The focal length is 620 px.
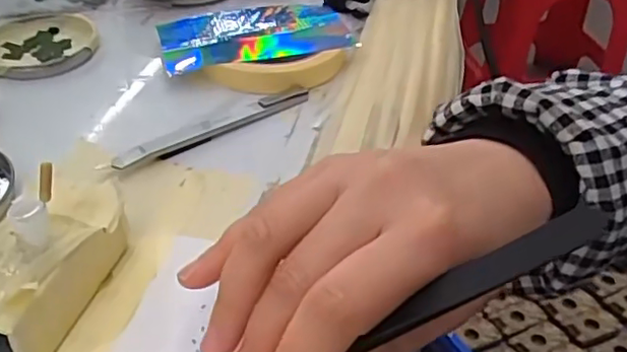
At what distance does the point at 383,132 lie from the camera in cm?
34.5

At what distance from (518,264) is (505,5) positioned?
63.57 inches

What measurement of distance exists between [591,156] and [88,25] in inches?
13.26

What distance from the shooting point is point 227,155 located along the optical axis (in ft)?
1.08

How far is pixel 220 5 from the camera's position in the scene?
493 mm

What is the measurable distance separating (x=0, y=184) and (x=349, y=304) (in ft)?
0.71

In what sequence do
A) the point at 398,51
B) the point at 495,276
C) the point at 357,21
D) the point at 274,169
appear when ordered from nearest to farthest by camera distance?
the point at 495,276 → the point at 274,169 → the point at 398,51 → the point at 357,21

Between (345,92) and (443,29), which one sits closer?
(345,92)

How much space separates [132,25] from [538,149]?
318mm

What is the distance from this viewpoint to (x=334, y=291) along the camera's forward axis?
180 mm

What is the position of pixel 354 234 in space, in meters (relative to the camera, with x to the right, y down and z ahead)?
(0.012, 0.019, 0.197)

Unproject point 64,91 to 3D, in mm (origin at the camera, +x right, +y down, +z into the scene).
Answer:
(-172, -59, 409)

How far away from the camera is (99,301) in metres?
0.24

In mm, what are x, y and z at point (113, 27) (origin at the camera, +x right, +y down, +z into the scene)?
(-154, -115, 460)

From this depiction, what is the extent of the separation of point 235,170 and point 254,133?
3.7cm

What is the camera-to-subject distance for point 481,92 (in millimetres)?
276

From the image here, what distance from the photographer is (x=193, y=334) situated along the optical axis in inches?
9.32

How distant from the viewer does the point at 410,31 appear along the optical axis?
437 mm

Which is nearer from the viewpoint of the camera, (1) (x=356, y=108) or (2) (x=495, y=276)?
(2) (x=495, y=276)

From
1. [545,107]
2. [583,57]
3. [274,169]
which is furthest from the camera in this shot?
[583,57]

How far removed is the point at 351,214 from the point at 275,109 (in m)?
0.17

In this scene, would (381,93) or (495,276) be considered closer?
(495,276)

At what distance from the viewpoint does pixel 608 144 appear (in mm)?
252
